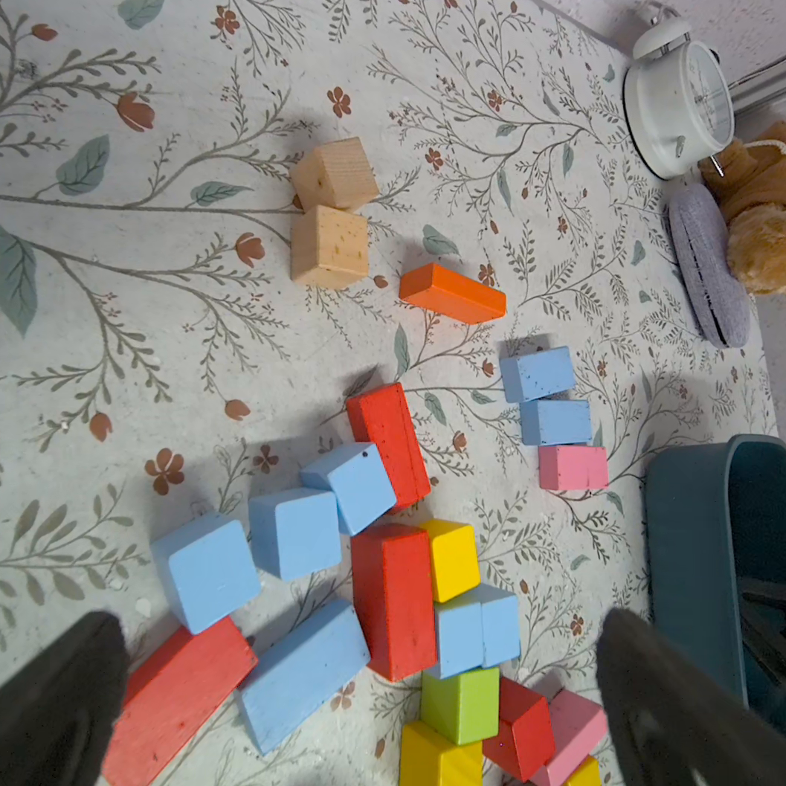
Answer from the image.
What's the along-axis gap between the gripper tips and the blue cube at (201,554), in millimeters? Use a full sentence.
The fingertips would draw even with the blue cube at (201,554) after a forward move of 76 millimeters.

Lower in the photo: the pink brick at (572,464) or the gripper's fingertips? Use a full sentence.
The gripper's fingertips are lower in the photo.

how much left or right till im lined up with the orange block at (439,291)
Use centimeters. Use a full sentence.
Laterally, the orange block at (439,291) lies away from the gripper tips by 3.9 centimeters to the right.

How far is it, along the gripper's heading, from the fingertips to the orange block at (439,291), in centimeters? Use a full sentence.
Along the tool axis, the orange block at (439,291) sits beyond the tool tip by 20.9 centimeters.

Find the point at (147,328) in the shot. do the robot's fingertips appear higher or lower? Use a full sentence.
The robot's fingertips are lower in the shot.

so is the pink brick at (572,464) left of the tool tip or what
no

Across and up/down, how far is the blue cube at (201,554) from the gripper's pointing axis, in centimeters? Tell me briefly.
Go 6.5 centimeters to the left and 6.3 centimeters down.

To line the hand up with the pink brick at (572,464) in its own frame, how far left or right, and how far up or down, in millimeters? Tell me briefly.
Shift 143 millimeters to the right and 137 millimeters down.

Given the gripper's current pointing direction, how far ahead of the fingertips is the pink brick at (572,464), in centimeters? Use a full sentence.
The forward offset of the pink brick at (572,464) from the gripper's fingertips along the tool axis is 21.9 centimeters.

